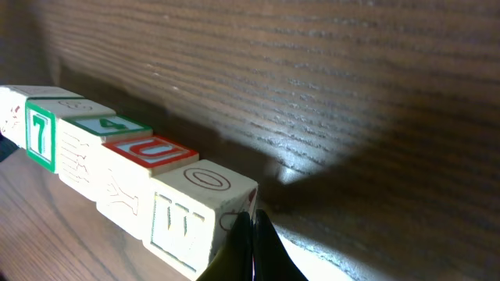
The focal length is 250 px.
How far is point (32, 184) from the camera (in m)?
0.203
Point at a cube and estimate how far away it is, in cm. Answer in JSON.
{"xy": [197, 199], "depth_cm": 8.0}
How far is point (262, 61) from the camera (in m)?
0.093
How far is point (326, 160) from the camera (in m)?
0.088
